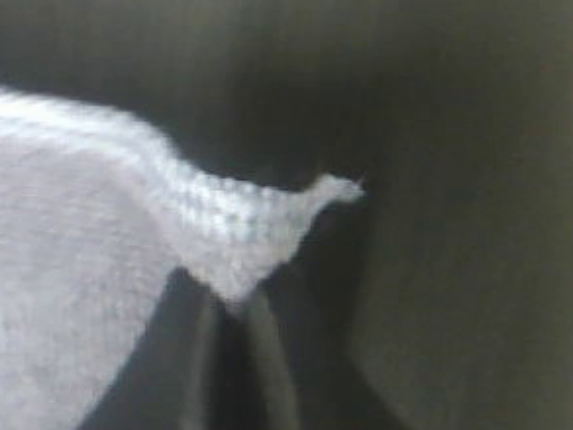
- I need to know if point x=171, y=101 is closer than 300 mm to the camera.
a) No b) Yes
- b)
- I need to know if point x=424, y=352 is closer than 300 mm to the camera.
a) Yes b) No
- a)
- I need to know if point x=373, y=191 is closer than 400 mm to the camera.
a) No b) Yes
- b)
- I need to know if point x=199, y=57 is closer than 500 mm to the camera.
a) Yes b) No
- a)
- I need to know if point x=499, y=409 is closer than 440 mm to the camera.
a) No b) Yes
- b)
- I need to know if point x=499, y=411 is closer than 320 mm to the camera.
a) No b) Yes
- b)
